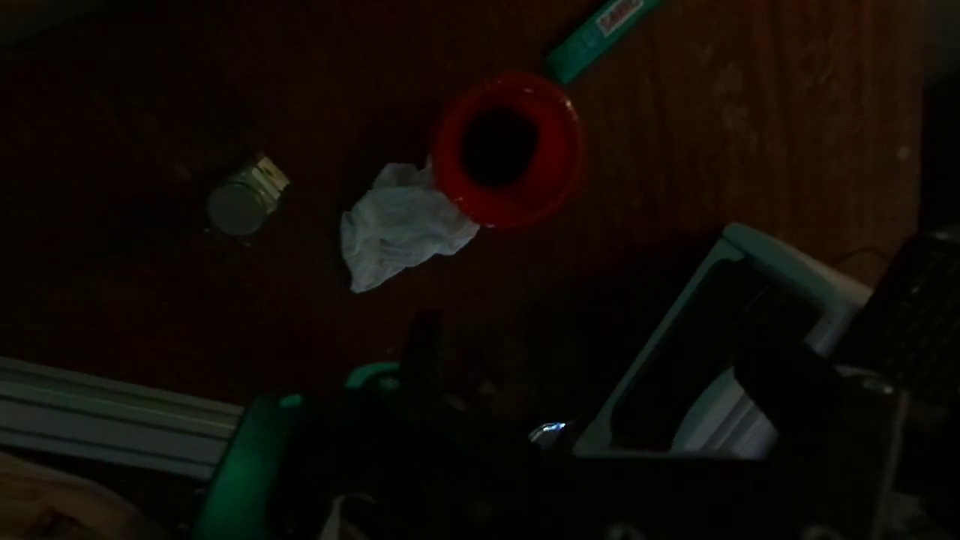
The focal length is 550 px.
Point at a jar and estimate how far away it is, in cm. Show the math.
Location: (266, 182)
Endpoints: (227, 177), (265, 218)
Size in the image = √((265 − 227)² + (218 − 177)²) = 56 px
Actual size ≈ 4.5 cm
Depth = focal length × actual size / size in the image = 550 × 4.5 / 56 = 44.2 cm
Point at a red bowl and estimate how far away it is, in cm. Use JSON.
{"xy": [553, 161], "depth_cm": 55.0}
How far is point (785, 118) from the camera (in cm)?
60.8
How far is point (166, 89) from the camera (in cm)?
49.3
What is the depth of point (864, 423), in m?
0.10
